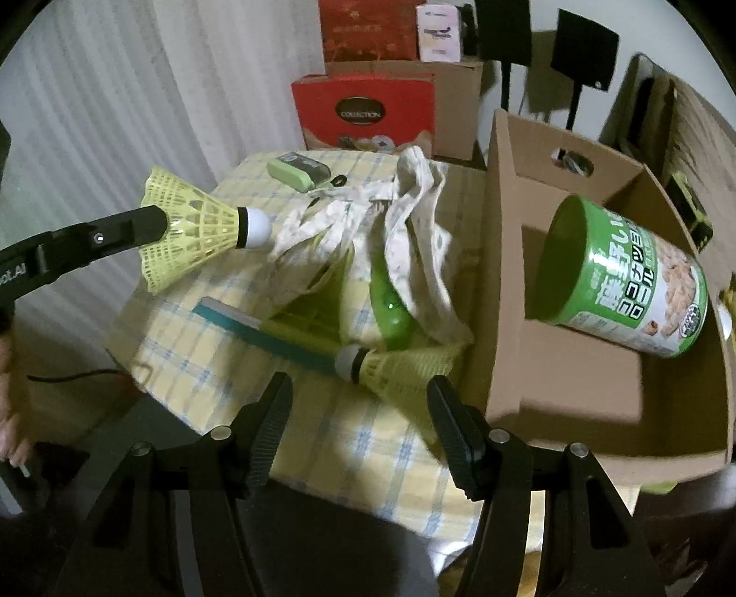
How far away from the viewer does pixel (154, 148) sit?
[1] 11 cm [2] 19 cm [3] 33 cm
[3] 33 cm

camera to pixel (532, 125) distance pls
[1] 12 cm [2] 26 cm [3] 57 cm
[2] 26 cm

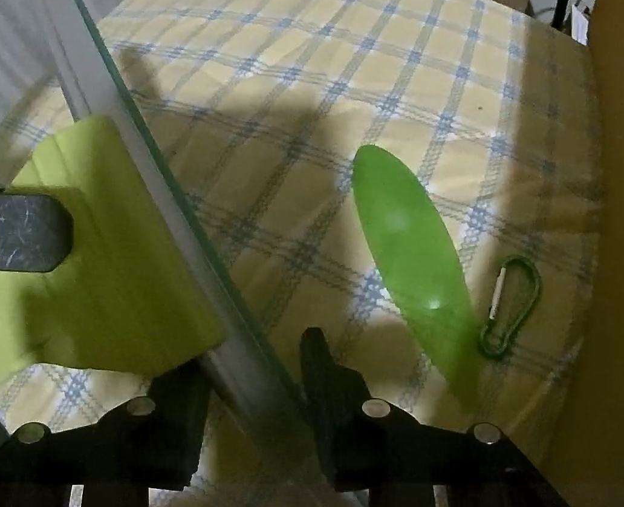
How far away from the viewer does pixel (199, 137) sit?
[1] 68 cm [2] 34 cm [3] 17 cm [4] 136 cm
[3] 17 cm

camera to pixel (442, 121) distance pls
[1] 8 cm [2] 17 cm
[2] 17 cm

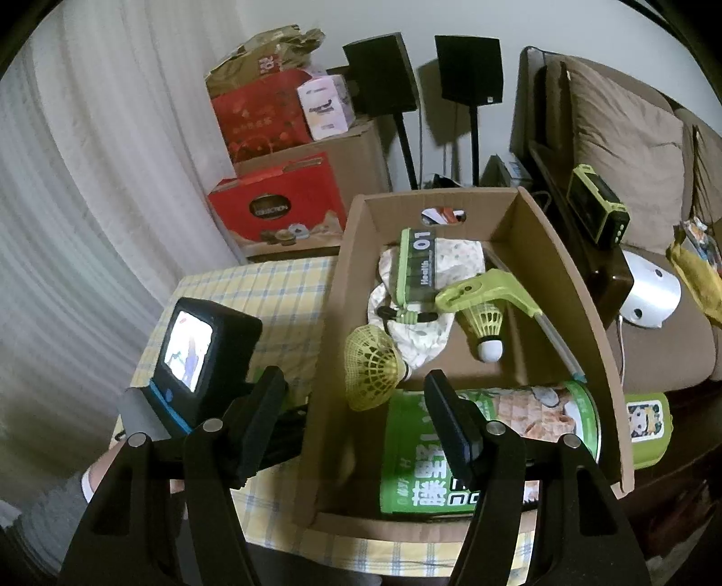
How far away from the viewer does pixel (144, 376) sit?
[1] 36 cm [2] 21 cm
[1] 36 cm

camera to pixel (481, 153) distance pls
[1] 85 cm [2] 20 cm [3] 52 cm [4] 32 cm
[1] 85 cm

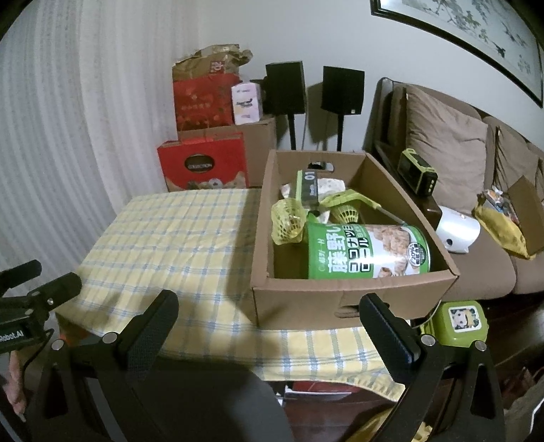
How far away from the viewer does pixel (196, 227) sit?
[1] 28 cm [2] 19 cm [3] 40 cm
[3] 40 cm

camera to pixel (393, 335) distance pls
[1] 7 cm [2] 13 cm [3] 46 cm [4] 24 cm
[1] 7 cm

